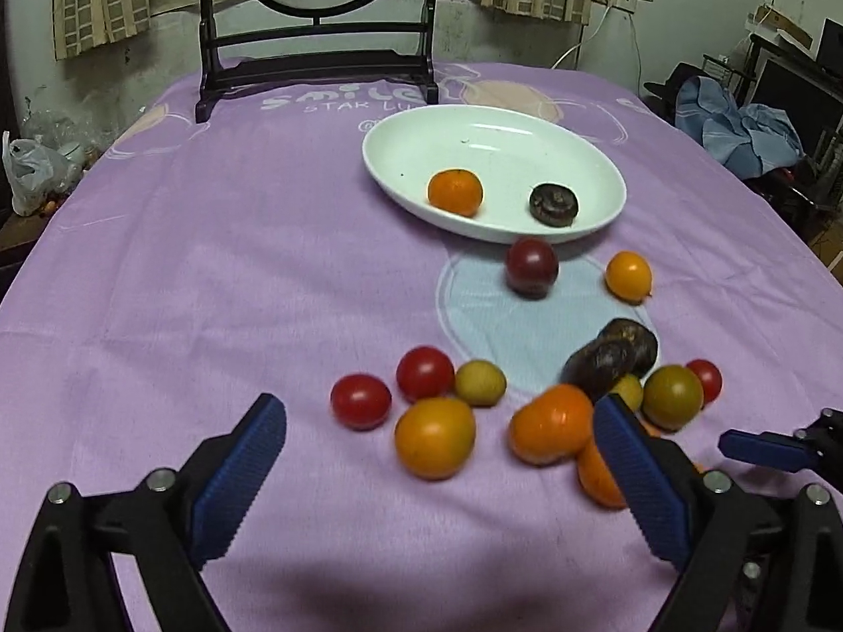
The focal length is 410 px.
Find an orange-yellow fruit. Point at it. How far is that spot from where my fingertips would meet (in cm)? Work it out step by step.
Where the fingertips would meet: pixel (436, 389), depth: about 13.1 cm
Orange-yellow fruit: pixel (435, 436), depth: about 17.0 cm
Ahead = object depth - fingertip depth = 17.0 - 13.1 = 3.9 cm
Right of the fingertips: about -0.1 cm
Down from the fingertips: about 3.3 cm
Distance = sqrt(ahead^2 + right^2 + down^2) = sqrt(3.9^2 + (-0.1)^2 + 3.3^2) = 5.1 cm
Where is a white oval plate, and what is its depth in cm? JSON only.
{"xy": [597, 164], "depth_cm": 40.1}
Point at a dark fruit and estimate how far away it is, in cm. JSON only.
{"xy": [552, 204], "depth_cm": 33.2}
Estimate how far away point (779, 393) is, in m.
0.221
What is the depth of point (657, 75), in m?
1.257
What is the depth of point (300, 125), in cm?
44.9
